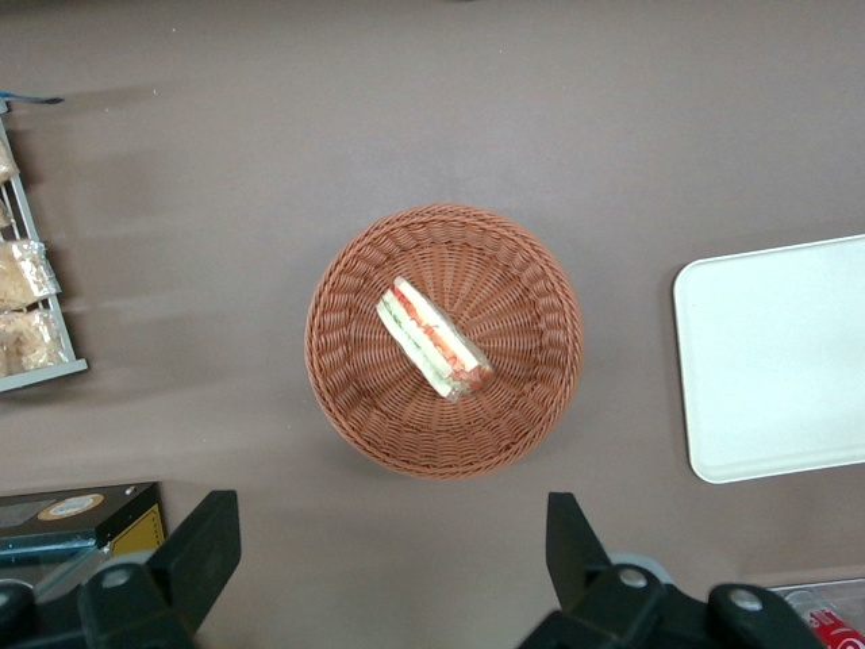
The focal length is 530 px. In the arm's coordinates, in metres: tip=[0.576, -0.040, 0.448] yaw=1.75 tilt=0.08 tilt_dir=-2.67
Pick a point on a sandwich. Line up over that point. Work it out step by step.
Sandwich: pixel (433, 340)
Going straight down, the gripper lands at: (429, 353)
Error right in the image ≈ 0.003 m
Error up in the image ≈ 0.012 m
Image right, in the arm's axes = (cos(yaw), sin(yaw)) = (cos(1.75), sin(1.75)) = (-0.178, 0.984)
Image up, in the arm's axes = (-sin(yaw), cos(yaw)) = (-0.984, -0.178)
Move = error right * image right + error up * image up = 0.003 * (-0.178, 0.984) + 0.012 * (-0.984, -0.178) = (-0.012, 0.001) m
New position = tip + move = (0.576, -0.040) + (-0.012, 0.001) = (0.564, -0.039) m
Length of the move = sqrt((-0.012)^2 + 0.001^2) = 0.012 m
Lined up before moving (within 0.02 m)? 0.012 < 0.02, so yes
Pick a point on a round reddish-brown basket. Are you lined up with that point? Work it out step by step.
Round reddish-brown basket: pixel (352, 392)
Going straight down, the gripper lands at: (429, 353)
Error right in the image ≈ -0.091 m
Error up in the image ≈ -0.056 m
Image right, in the arm's axes = (cos(yaw), sin(yaw)) = (cos(1.75), sin(1.75)) = (-0.178, 0.984)
Image up, in the arm's axes = (-sin(yaw), cos(yaw)) = (-0.984, -0.178)
Move = error right * image right + error up * image up = -0.091 * (-0.178, 0.984) + (-0.056) * (-0.984, -0.178) = (0.071, -0.080) m
New position = tip + move = (0.576, -0.040) + (0.071, -0.080) = (0.647, -0.120) m
Length of the move = sqrt(0.071^2 + (-0.080)^2) = 0.107 m
Lined up (within 0.02 m)? 0.107 >= 0.02, so no
